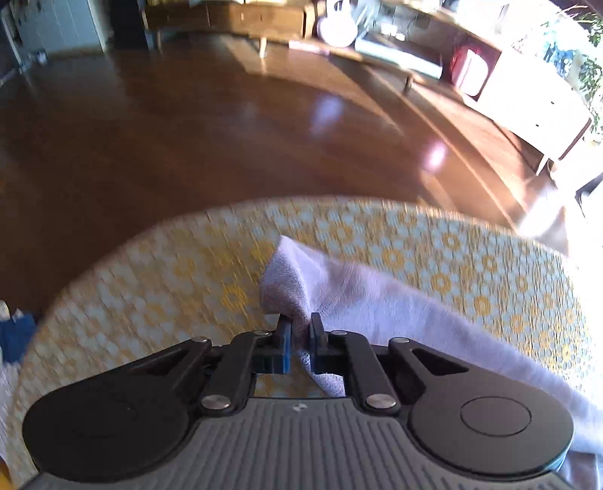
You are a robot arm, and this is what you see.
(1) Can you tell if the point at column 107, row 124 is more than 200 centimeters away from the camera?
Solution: no
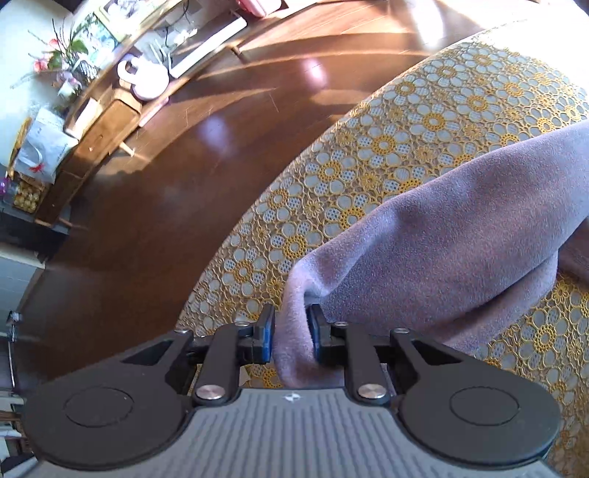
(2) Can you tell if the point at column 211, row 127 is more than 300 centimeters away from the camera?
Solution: no
